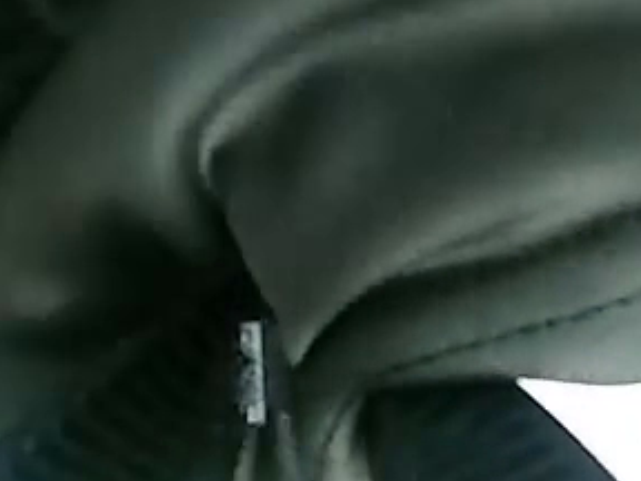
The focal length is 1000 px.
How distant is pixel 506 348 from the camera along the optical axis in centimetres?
11.4

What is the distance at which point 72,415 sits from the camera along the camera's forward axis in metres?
0.106

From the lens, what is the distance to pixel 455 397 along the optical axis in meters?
0.113

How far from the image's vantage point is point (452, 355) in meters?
0.114

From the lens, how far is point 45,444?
0.102m

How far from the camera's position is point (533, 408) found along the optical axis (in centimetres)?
10.9

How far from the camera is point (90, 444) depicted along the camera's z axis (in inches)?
4.02
